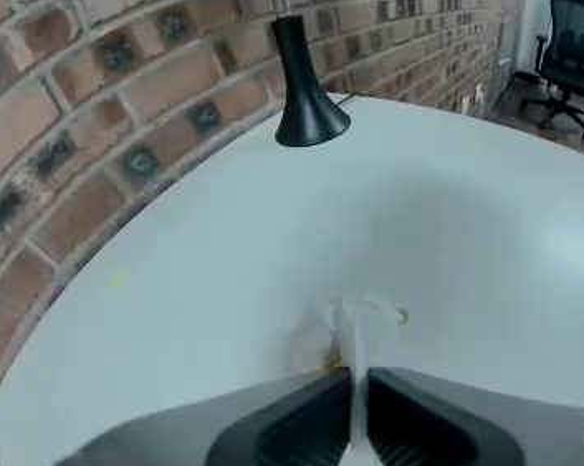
Question: So which is further, the point at (162, 303) or the point at (426, 303)?
Answer: point at (162, 303)

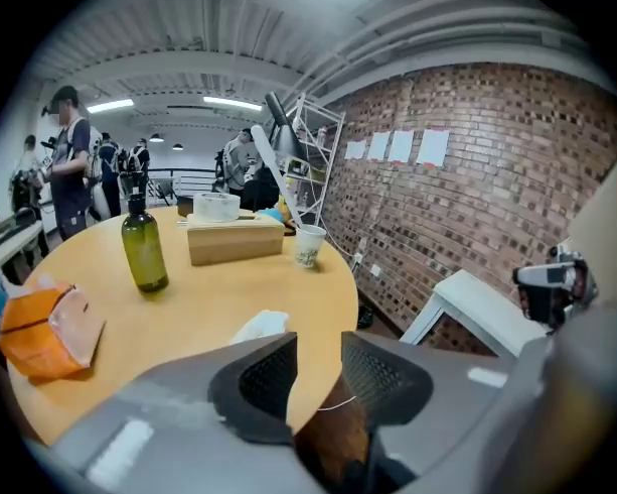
Question: So which is further, the tissue at (258, 326) or the point at (399, 293)?
Answer: point at (399, 293)

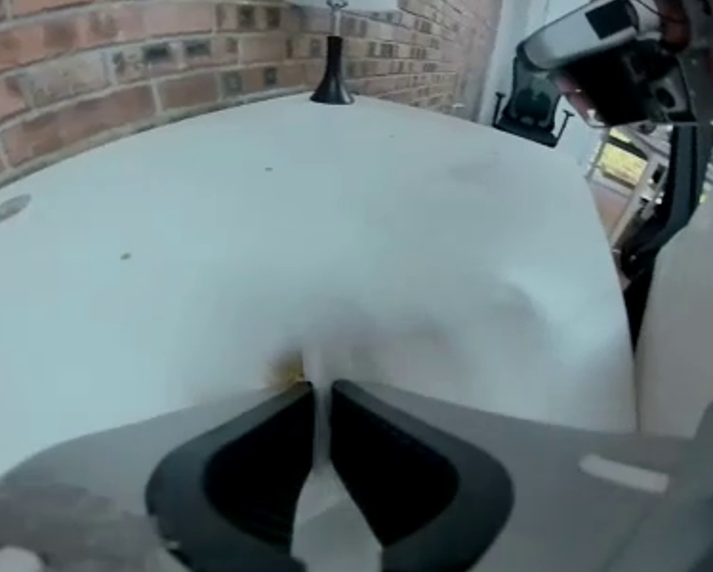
Question: So which is further, the point at (418, 225) or the table at (206, 239)?
Answer: point at (418, 225)

